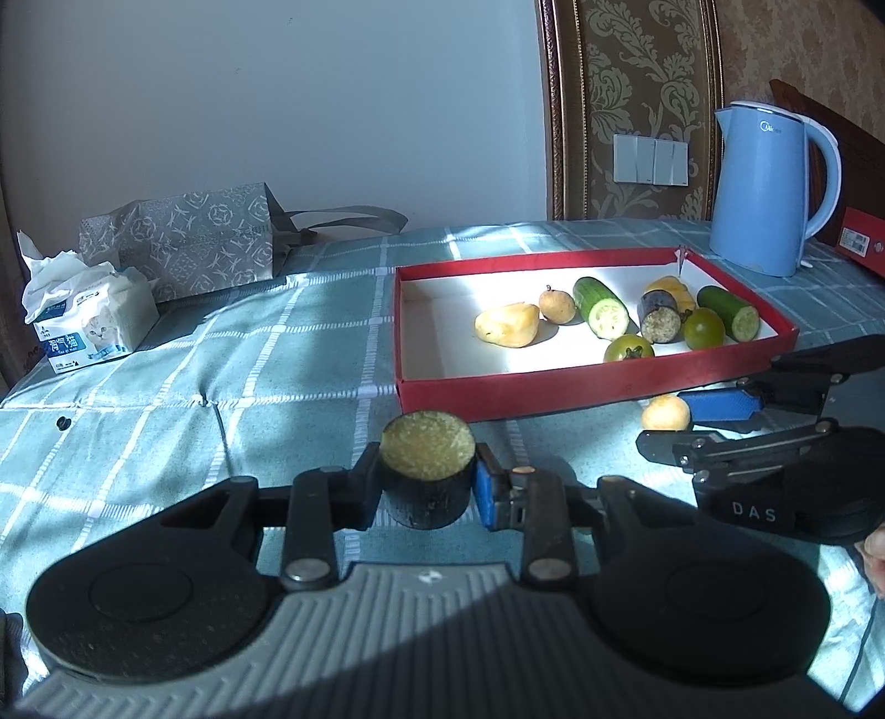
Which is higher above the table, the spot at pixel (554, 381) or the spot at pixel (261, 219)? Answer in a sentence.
The spot at pixel (261, 219) is higher.
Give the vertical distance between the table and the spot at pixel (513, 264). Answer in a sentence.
Its height is 1 in.
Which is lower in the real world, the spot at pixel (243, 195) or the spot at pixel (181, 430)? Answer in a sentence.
It's the spot at pixel (181, 430).
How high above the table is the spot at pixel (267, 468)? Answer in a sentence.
It's 0 in up.
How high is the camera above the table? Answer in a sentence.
The camera is at 7 in.
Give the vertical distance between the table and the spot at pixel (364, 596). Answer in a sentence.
Its height is 4 in.
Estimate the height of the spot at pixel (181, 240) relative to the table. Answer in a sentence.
Its height is 3 in.
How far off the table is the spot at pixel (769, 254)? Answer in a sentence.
It's 1 in up.
